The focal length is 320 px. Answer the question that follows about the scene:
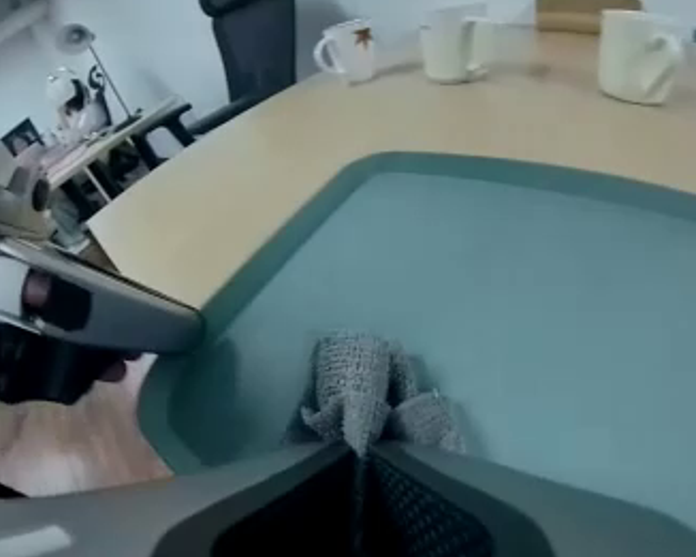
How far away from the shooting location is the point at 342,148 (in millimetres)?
306

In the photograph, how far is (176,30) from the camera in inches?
58.22

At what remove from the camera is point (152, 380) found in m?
0.15

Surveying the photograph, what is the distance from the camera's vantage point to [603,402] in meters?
0.10

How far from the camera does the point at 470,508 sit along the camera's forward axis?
57mm

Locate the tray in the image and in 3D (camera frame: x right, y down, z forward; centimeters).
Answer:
(607, 306), at (11.7, 1.2, 12.0)

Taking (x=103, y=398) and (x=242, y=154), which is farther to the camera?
(x=103, y=398)

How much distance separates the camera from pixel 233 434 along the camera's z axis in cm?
13.1

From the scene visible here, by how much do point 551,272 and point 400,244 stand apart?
0.08 meters

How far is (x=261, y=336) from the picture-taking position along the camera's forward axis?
165mm

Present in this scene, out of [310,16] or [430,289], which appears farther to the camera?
[310,16]

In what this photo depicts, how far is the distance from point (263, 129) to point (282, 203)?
23.7 cm

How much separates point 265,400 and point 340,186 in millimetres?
159

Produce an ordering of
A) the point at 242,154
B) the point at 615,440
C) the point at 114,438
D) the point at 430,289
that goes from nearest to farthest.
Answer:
the point at 615,440 < the point at 430,289 < the point at 242,154 < the point at 114,438

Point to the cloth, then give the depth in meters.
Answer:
(355,387), 0.114 meters

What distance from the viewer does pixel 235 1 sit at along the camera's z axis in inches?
34.26

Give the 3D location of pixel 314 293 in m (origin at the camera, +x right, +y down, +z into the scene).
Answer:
(-0.018, 0.008, 0.176)

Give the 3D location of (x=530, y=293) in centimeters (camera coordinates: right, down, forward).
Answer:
(8.5, 0.7, 13.7)

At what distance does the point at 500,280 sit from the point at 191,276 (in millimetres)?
205
